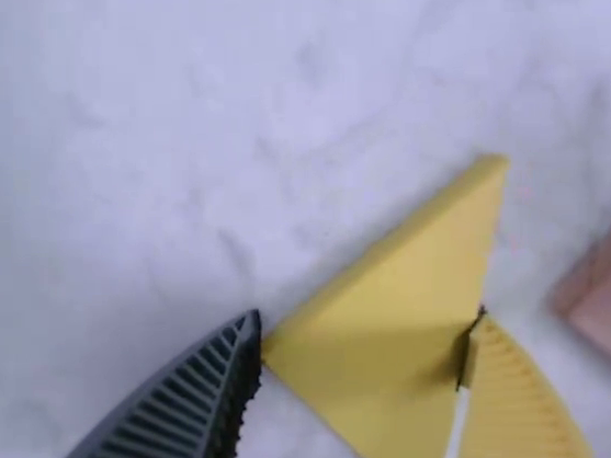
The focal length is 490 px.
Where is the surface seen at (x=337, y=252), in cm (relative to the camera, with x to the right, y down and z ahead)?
(0.7, 0.5, 11.4)

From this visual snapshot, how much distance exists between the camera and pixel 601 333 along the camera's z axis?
115 millimetres

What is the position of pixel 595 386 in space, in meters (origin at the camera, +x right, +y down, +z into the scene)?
(0.071, 0.039, 0.123)

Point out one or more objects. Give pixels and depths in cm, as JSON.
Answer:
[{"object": "yellow triangle", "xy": [393, 351], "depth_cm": 11.3}]

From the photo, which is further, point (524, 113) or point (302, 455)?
point (302, 455)

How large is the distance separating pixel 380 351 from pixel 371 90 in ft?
0.189

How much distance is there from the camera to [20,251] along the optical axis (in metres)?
0.115

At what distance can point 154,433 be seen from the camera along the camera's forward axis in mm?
85

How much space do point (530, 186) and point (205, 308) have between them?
0.078 m

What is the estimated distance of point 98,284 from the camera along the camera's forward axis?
0.384 ft

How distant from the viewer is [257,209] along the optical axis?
0.363 ft

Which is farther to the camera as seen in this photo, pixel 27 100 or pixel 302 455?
pixel 302 455

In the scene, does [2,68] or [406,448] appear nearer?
[2,68]

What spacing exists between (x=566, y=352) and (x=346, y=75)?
0.084 meters

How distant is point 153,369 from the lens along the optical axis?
0.407ft

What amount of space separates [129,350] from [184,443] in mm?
46

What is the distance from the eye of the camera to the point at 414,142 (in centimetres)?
10.6

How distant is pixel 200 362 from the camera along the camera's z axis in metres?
0.100
